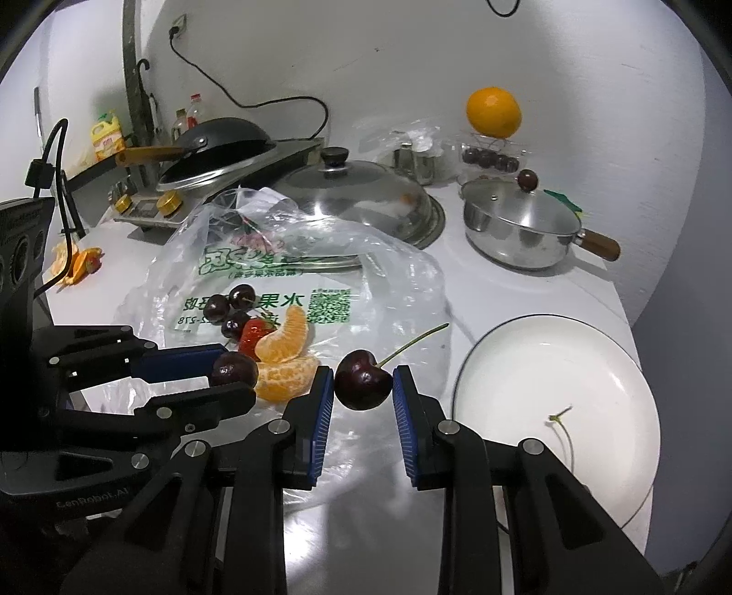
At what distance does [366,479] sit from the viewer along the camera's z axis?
150 mm

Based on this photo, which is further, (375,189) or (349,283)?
(375,189)

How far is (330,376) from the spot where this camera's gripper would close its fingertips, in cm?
2.1

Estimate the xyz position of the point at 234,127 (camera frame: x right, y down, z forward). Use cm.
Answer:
(-29.2, -39.0, 50.6)

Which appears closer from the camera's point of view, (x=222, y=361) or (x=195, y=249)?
(x=222, y=361)

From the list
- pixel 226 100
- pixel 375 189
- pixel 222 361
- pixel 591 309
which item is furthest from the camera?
pixel 226 100

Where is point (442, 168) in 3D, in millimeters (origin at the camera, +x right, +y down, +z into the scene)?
(165, -268, 518)

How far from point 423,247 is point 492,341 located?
0.182 meters

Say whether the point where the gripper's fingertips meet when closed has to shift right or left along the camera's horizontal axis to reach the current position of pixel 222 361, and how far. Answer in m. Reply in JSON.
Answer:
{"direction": "left", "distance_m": 0.073}

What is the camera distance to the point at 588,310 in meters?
0.248

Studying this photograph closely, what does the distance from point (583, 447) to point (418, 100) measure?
2.107 feet

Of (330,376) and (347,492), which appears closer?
(330,376)

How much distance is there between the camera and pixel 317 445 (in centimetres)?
7.7

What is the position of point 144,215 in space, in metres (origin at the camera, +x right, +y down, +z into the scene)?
(-0.373, -0.142, 0.361)

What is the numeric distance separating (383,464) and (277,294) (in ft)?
0.657

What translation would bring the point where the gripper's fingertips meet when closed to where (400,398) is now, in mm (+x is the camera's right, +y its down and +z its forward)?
(13, 0, -31)

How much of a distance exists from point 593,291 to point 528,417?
0.229 m

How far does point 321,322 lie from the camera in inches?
10.09

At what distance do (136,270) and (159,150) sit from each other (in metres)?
0.210

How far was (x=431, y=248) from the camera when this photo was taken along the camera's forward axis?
0.344 m

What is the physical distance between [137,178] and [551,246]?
1.367 metres

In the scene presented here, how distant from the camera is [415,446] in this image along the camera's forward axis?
2.92 inches

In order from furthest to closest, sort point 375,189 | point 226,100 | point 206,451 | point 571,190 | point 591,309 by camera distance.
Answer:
point 226,100, point 571,190, point 375,189, point 591,309, point 206,451

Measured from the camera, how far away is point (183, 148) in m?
0.417

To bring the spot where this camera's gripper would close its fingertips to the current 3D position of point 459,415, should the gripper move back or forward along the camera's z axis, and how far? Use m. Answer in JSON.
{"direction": "forward", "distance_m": 0.022}

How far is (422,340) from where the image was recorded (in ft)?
0.586

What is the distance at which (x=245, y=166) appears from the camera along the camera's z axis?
422 millimetres
